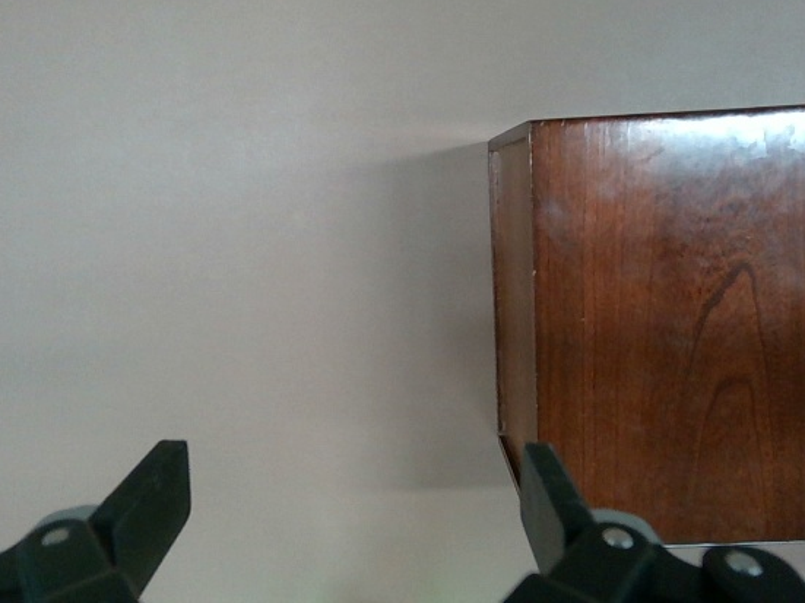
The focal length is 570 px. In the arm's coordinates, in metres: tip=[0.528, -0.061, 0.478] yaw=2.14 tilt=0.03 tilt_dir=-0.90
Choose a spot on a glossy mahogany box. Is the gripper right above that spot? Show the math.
Glossy mahogany box: pixel (672, 248)
Going straight down, the gripper lands at: (396, 275)
Gap right in the picture ≈ 0.213 m
Gap up in the picture ≈ 0.041 m
Picture right, in the arm's axes = (cos(yaw), sin(yaw)) = (cos(2.14), sin(2.14)) = (-0.539, 0.842)
Picture up, in the arm's axes = (-sin(yaw), cos(yaw)) = (-0.842, -0.539)
Move = gap right * picture right + gap up * picture up = 0.213 * (-0.539, 0.842) + 0.041 * (-0.842, -0.539) = (-0.149, 0.157) m
Goal = tip + move = (0.528, -0.061) + (-0.149, 0.157) = (0.379, 0.096) m
Distance to move = sqrt((-0.149)^2 + 0.157^2) = 0.216 m
Lined up (within 0.02 m)? 0.216 >= 0.02, so no
